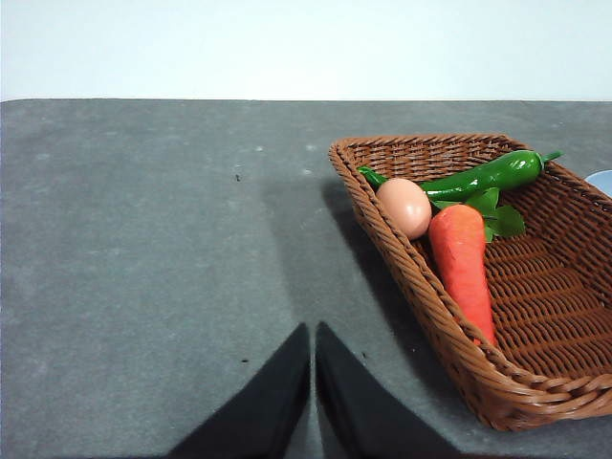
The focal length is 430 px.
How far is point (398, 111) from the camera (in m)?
0.702
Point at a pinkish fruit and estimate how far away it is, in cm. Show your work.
Position in the image: (404, 207)
Opposite edges: (390, 179), (425, 232)
Span in pixels = sqrt((425 - 390)^2 + (232 - 179)^2) = 64 px
Actual span ≈ 5.4 cm
Depth = focal length * actual span / span in pixels = 430 * 5.4 / 64 = 36.3 cm
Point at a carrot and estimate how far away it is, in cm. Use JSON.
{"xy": [461, 263], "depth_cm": 29.0}
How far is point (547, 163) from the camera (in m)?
0.387
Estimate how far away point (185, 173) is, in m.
0.473
